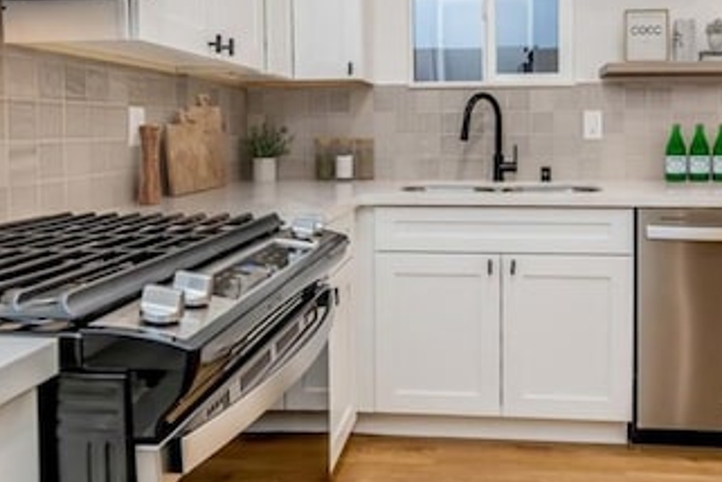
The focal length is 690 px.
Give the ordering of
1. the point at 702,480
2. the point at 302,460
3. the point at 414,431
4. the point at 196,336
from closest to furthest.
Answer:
the point at 196,336 < the point at 302,460 < the point at 702,480 < the point at 414,431

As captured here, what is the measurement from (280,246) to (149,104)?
1.16 meters

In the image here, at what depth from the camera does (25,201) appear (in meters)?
1.70

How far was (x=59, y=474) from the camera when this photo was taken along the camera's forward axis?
2.73 feet

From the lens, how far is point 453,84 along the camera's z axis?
9.84 feet

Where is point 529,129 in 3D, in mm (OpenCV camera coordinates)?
(741, -488, 2942)

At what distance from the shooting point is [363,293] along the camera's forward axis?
2.54 m

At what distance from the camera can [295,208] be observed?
80.1 inches

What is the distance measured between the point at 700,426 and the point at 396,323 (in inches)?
43.5

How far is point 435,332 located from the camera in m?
2.54

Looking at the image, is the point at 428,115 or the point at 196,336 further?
the point at 428,115

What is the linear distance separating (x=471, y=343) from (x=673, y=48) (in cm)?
149

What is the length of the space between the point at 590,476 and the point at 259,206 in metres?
1.37

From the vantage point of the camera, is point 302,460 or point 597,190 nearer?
point 302,460

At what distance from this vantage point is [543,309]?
8.04ft

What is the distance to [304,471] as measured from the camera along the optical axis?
4.44ft

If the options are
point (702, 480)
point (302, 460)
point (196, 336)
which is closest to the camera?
point (196, 336)

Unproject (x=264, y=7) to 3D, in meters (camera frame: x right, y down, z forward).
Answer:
(-0.33, -0.81, 2.37)

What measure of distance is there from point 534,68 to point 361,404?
5.17ft

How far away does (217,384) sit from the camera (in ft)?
2.95

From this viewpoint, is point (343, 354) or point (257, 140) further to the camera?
point (257, 140)

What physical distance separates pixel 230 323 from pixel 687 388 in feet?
6.59

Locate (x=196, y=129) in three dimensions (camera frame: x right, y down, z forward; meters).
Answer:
(-0.57, -0.40, 2.46)
